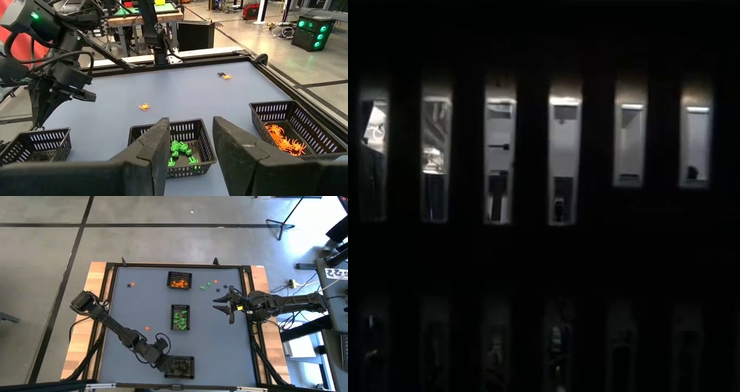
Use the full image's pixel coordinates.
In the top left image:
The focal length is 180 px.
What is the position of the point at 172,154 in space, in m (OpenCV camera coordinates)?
(-0.001, 0.118, 0.363)

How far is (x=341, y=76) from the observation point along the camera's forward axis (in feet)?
7.244

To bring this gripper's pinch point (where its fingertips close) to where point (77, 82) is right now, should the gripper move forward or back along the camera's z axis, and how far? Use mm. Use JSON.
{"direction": "forward", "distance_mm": 223}

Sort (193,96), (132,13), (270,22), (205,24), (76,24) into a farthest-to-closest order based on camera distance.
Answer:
(270,22), (205,24), (132,13), (193,96), (76,24)

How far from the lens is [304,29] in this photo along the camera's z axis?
2973 millimetres

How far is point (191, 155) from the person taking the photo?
36.7cm

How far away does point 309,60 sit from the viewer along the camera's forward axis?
2.647 meters

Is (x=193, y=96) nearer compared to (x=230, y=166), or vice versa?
(x=230, y=166)

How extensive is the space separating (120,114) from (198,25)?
7.602ft

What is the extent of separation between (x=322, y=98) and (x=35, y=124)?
2.415m

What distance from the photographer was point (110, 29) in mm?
1966

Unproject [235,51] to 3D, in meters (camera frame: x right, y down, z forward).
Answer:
(0.282, -0.206, 0.795)

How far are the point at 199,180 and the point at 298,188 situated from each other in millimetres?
311

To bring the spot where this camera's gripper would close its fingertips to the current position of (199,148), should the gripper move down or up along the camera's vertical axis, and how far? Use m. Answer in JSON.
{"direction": "down", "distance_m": 0.093}

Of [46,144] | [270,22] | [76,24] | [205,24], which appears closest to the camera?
[76,24]

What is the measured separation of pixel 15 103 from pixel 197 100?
244.9 centimetres

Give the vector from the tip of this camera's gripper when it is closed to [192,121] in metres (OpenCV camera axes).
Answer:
(0.030, 0.034, 0.272)

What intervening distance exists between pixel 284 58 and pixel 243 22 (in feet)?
7.717

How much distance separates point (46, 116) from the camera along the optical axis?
345mm

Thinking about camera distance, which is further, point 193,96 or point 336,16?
point 336,16

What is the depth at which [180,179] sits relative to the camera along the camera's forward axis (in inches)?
12.88

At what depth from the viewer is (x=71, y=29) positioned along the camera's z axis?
35.7cm

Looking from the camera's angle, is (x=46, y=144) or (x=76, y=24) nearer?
(x=76, y=24)

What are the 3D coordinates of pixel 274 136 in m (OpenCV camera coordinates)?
(0.221, 0.085, 0.382)

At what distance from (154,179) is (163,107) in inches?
17.79

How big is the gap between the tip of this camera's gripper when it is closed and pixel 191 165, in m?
0.220

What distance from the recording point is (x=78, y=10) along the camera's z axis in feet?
1.146
